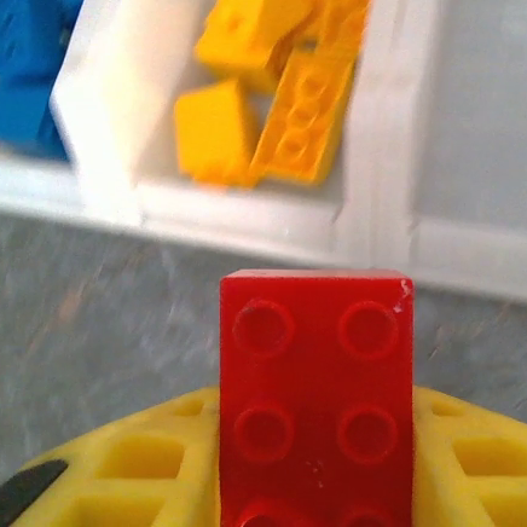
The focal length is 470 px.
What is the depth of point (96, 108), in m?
0.183
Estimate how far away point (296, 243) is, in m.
0.193
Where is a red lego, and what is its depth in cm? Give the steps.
Position in the image: (317, 447)
Endpoints: (220, 398), (411, 398)
Size in pixels = 411 - 220 = 191 px
Actual size ≈ 3.0 cm
Distance = focal length * actual size / size in pixels = 470 * 3.0 / 191 = 7.4 cm
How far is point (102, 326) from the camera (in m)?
0.244
